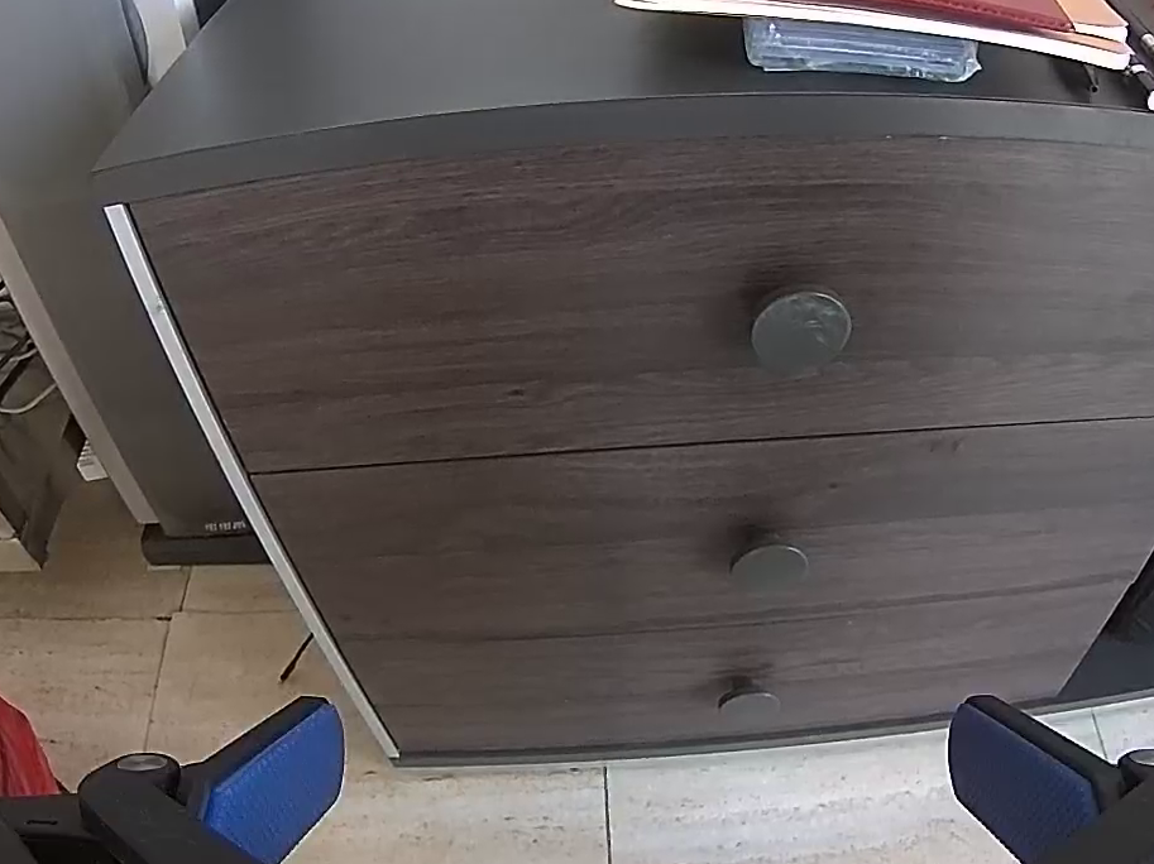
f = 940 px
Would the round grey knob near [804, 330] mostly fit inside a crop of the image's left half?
No.
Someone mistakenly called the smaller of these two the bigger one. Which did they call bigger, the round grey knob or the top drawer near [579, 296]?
The round grey knob.
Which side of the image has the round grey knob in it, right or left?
Right.
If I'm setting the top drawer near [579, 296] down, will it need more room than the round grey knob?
Yes.
